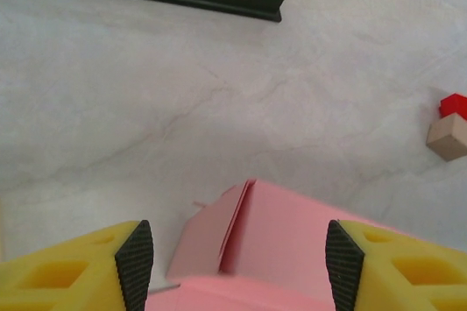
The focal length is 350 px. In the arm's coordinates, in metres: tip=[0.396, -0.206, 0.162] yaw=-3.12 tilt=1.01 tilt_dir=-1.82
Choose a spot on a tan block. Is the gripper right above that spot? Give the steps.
Tan block: at (450, 137)
Going straight down, the gripper lands at: (147, 272)
Error right in the image ~ 0.261 m
Error up in the image ~ 0.115 m
Image right, in the arm's axes = (cos(yaw), sin(yaw)) = (cos(-3.12), sin(-3.12)) = (-1.000, -0.022)
Image up, in the arm's axes = (-sin(yaw), cos(yaw)) = (0.022, -1.000)
Move = error right * image right + error up * image up = 0.261 * (-1.000, -0.022) + 0.115 * (0.022, -1.000) = (-0.258, -0.121) m
Target = tip + move = (0.396, -0.206) + (-0.258, -0.121) = (0.138, -0.327) m
Length of the move = sqrt((-0.258)**2 + (-0.121)**2) = 0.285 m
Lined up (within 0.02 m)? 0.285 >= 0.02, so no
